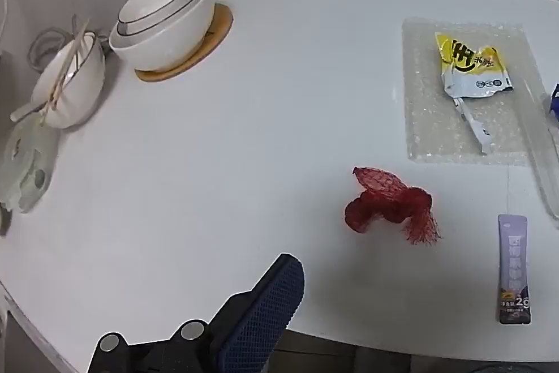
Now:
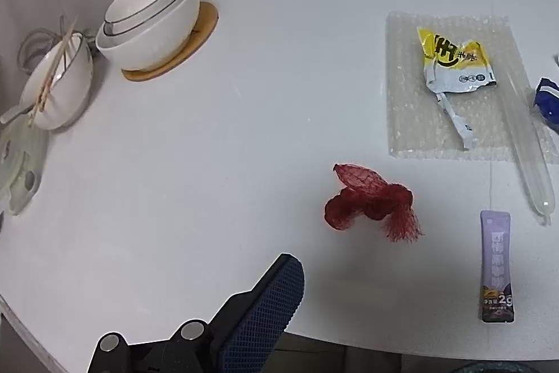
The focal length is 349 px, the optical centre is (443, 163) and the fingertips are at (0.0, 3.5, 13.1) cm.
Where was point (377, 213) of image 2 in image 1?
[397, 216]
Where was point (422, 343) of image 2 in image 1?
[439, 344]
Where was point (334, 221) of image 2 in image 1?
[355, 224]
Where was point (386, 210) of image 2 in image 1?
[406, 213]
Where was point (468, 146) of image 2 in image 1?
[486, 151]
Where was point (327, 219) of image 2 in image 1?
[348, 221]
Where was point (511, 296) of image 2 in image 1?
[528, 299]
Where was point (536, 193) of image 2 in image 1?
[552, 198]
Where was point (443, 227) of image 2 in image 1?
[462, 230]
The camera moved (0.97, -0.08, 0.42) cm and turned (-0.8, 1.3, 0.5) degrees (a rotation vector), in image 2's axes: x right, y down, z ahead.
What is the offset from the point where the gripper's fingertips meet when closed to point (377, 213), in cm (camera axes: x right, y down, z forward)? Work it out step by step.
Same point in image 1: (397, 216)
Lens distortion: small
With the camera's turn undone = (397, 216) rotated by (0.8, -1.3, -0.5) degrees = (389, 212)
Parallax in x = 389 - 377 = 12 px
Pixels from centre = 389 - 443 = -54 px
Depth = (focal length * move right - pixels from centre * move ahead) / parallax = (349 * 0.97 - (-54) * 0.42) / 12 = (338.53 - (-22.68)) / 12 = 361.21 / 12 = 30.1 cm
Right of the camera ~ -5.8 cm
Down from the camera ~ 4.5 cm
From the fingertips = (right, down, depth) - fingertips = (-5.8, 4.5, 30.1) - (0.0, 3.5, 13.1) = (-5.8, 1.0, 17.0) cm
Is that point where the fingertips would close? no
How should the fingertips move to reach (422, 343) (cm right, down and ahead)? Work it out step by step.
Same point in image 1: (439, 344)
Lens distortion: too large to triangulate
Estimated depth ~ 25.2 cm
Right of the camera ~ -1.7 cm
Down from the camera ~ 14.4 cm
From the fingertips = (right, down, depth) - fingertips = (-1.7, 14.4, 25.2) - (0.0, 3.5, 13.1) = (-1.7, 10.9, 12.1) cm
Is that point where the fingertips would close? no
